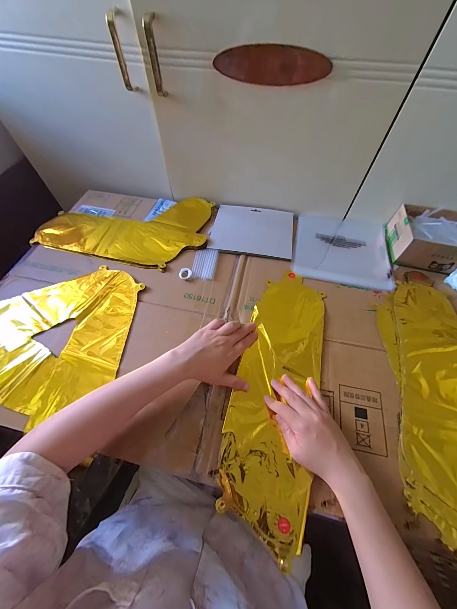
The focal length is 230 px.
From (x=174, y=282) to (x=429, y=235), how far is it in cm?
54.4

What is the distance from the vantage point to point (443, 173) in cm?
49.5

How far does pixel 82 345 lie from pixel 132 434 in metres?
0.182

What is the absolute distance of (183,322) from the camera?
1.444 feet

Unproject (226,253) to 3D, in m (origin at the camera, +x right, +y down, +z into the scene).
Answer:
(-0.004, -0.117, 0.536)

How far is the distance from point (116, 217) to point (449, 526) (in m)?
0.828

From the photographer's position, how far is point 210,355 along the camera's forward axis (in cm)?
35.4

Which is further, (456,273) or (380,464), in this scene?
(456,273)

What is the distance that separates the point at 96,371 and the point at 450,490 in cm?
54.8

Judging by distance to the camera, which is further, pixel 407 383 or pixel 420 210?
pixel 420 210

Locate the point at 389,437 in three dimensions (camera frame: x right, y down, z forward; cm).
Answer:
(24.0, 19.8, 34.8)

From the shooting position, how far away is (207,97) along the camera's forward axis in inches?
18.57

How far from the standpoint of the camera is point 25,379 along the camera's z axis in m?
0.384

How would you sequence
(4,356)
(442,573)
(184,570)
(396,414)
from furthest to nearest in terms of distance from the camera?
(442,573) → (4,356) → (396,414) → (184,570)

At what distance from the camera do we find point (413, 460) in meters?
0.334

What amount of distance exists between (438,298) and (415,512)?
14.72 inches

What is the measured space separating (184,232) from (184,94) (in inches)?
10.33

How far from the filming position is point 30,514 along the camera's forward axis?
0.222 m

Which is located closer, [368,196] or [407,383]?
[407,383]

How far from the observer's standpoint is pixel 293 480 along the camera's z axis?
32.0cm

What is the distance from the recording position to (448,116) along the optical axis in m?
0.451

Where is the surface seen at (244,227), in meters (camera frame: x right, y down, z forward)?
(0.039, -0.194, 0.589)

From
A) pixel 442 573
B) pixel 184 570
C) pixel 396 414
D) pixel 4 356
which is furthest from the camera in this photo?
pixel 442 573
